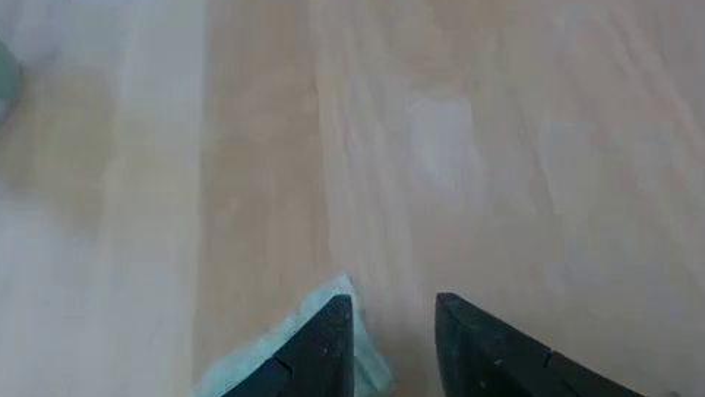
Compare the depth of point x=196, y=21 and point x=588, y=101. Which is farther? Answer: Point x=196, y=21.
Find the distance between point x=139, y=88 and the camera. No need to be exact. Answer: About 208 mm.
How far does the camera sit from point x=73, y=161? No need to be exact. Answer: About 205 mm.
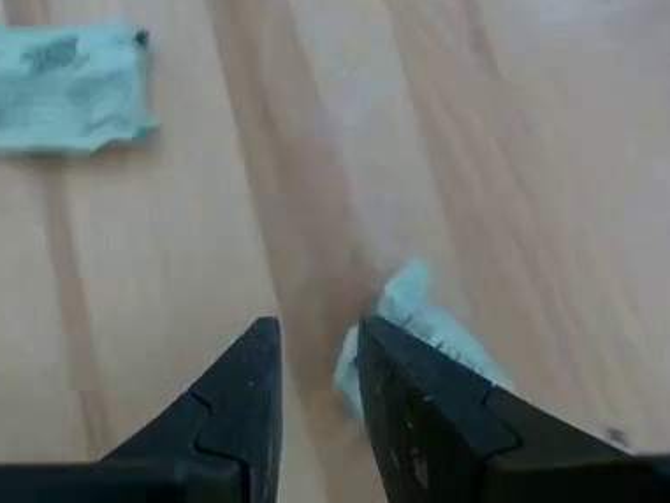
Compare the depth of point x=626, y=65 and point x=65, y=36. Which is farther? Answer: Point x=626, y=65.
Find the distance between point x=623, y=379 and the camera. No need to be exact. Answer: About 154 mm.
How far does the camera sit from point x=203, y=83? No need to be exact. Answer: About 132 mm.
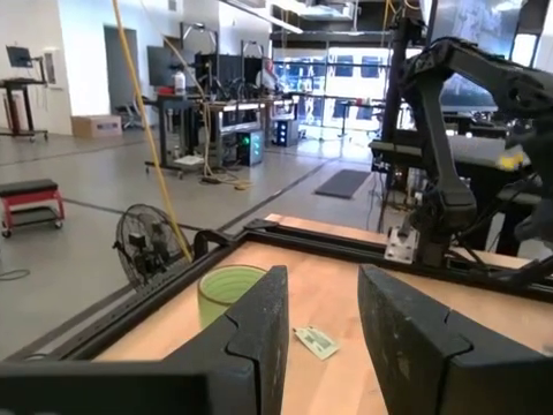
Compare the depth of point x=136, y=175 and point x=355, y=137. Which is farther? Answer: Point x=355, y=137.
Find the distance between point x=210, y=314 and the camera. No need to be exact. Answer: About 388 mm.
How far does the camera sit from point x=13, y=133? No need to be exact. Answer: About 5952 mm.
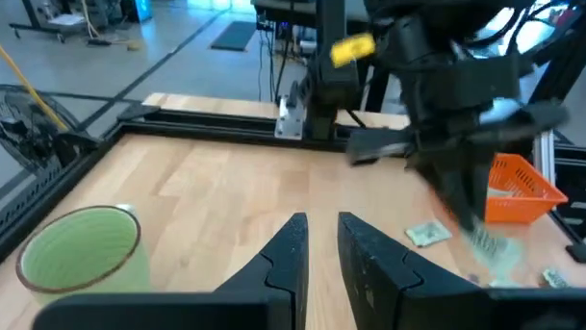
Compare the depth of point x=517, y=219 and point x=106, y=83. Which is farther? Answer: Point x=106, y=83.
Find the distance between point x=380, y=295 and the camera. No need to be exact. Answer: About 68 mm.
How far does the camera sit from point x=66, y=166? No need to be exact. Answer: About 460 mm.
